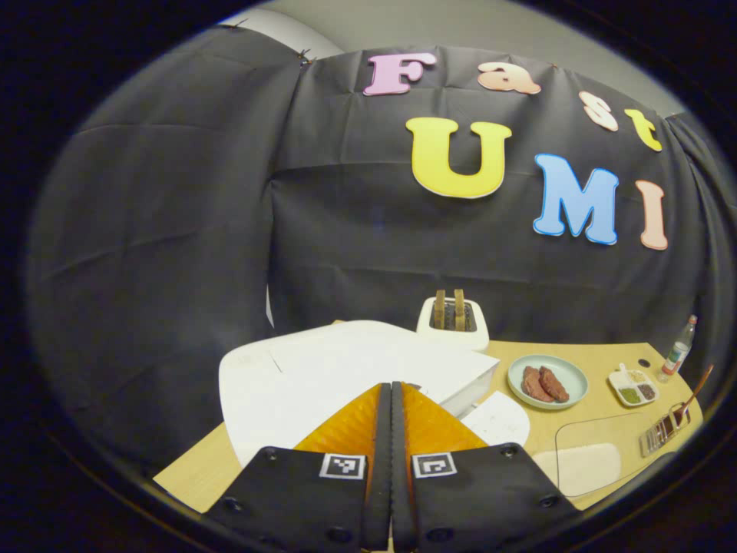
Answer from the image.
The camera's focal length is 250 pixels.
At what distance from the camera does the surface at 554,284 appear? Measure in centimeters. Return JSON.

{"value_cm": 62.4}

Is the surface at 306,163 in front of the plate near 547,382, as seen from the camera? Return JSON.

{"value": false}

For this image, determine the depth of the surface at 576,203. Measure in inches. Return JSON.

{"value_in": 21.4}

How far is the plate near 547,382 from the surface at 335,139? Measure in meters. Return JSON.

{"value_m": 1.052}

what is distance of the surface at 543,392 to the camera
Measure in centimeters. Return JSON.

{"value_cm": 36.7}

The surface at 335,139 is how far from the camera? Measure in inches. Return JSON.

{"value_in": 30.1}

